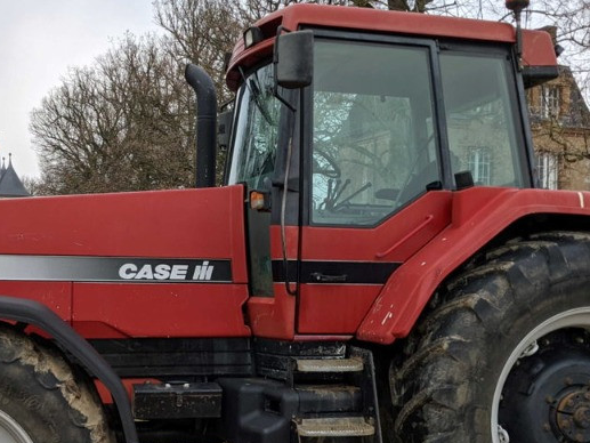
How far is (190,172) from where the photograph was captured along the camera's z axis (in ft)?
66.4

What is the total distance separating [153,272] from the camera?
3859 millimetres

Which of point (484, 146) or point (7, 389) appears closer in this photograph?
point (7, 389)

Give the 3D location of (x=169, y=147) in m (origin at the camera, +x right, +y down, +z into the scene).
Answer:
(-3.10, -1.80, 20.84)

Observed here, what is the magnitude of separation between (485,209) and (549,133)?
33.2ft

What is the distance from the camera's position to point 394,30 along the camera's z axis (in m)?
4.07

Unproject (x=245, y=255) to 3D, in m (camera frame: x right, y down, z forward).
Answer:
(-0.24, 0.16, 4.02)

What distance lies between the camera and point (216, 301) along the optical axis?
3965 mm

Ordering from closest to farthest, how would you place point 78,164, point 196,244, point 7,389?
point 7,389
point 196,244
point 78,164

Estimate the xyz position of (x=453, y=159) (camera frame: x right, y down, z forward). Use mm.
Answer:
(767, -298, 4117)

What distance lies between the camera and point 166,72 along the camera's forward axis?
1027 inches

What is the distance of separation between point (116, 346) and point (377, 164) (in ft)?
4.89

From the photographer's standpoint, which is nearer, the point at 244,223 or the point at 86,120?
the point at 244,223

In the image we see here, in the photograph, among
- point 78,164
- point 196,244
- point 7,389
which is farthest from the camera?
point 78,164

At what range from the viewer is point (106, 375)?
3374 millimetres

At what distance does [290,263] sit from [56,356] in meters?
1.08

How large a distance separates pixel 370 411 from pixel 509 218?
1.07m

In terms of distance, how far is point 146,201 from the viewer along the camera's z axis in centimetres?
387

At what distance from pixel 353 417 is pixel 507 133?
1653mm

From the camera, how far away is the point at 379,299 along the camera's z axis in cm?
385

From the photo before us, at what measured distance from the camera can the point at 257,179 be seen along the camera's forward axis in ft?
13.7

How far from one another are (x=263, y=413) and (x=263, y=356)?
0.34m

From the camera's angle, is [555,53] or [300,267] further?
[555,53]
